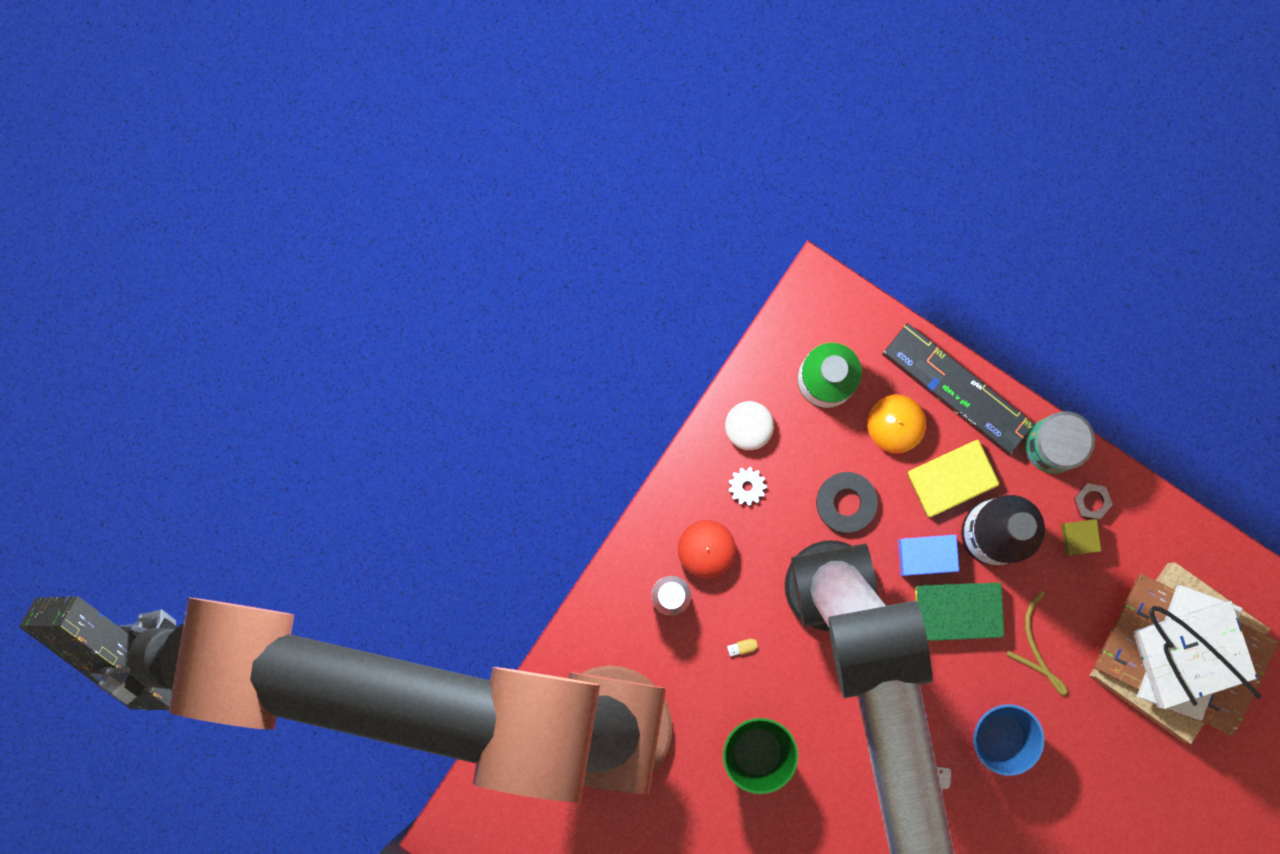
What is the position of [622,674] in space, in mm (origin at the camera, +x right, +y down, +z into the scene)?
(-20, 287, 3829)

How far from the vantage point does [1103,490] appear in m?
3.85

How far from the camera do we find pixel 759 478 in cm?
386.3

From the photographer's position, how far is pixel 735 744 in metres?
3.85

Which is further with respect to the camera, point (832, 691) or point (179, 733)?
point (179, 733)

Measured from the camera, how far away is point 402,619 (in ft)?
14.85

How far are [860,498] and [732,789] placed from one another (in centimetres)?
37.1

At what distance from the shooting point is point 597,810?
12.647ft

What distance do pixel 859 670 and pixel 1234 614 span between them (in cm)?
69.4

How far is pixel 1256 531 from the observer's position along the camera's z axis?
178.48 inches

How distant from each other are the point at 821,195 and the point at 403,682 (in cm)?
146.8

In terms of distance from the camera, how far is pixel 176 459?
14.895ft

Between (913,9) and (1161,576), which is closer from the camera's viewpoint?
(1161,576)

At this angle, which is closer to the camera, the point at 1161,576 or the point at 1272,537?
the point at 1161,576

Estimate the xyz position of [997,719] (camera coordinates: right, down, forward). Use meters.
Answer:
(0.417, 0.341, 3.856)

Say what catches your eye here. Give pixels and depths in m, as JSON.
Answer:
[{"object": "box", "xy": [958, 389], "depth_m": 3.843}]

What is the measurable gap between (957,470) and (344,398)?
104.5cm

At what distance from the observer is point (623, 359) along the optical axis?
4547 mm
